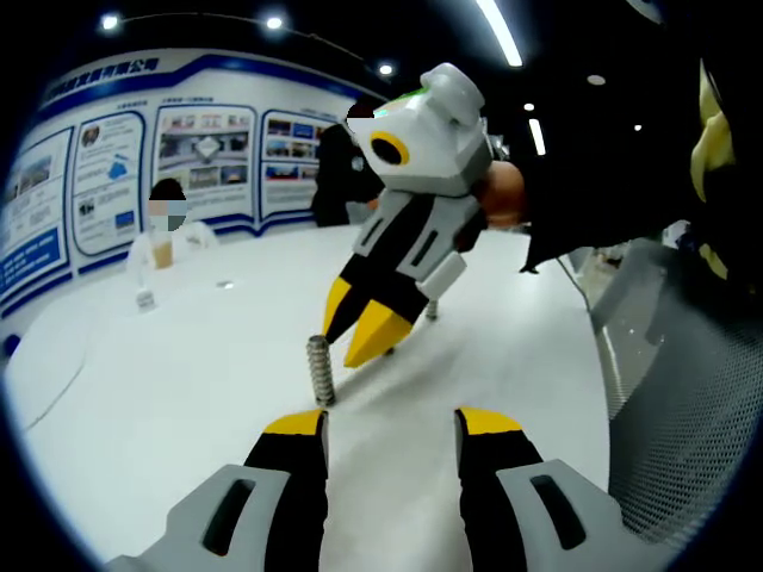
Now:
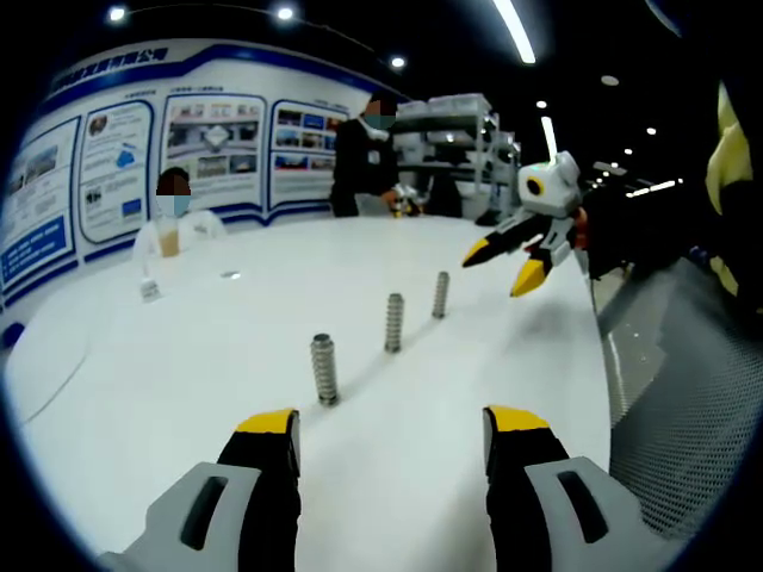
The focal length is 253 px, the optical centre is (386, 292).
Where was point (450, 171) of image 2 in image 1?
hidden
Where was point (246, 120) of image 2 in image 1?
[236, 131]
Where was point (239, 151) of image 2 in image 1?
[229, 162]
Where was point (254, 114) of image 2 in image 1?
[244, 125]
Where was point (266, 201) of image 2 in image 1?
[258, 212]
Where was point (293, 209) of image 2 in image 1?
[285, 219]
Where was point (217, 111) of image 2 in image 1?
[208, 122]
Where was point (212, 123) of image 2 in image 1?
[203, 134]
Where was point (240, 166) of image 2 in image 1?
[231, 177]
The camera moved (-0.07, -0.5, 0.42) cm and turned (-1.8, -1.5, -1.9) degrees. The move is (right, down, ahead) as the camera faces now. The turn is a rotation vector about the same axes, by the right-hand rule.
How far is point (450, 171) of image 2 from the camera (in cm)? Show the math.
Match in image 1: hidden, so can't triangulate
Estimated depth ≈ 233.3 cm
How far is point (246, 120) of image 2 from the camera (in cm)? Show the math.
Match in image 1: (236, 131)
Lens distortion: too large to triangulate
Estimated depth ≈ 154.7 cm
